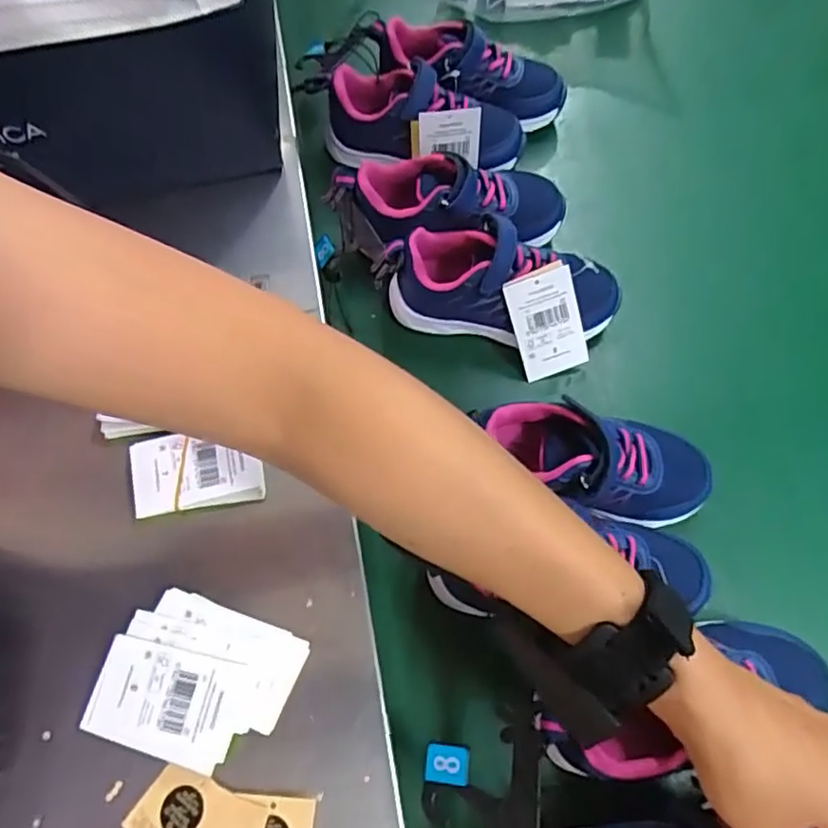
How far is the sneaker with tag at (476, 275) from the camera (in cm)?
46.0
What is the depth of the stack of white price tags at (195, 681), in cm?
34.7
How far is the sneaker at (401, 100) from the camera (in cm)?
52.0
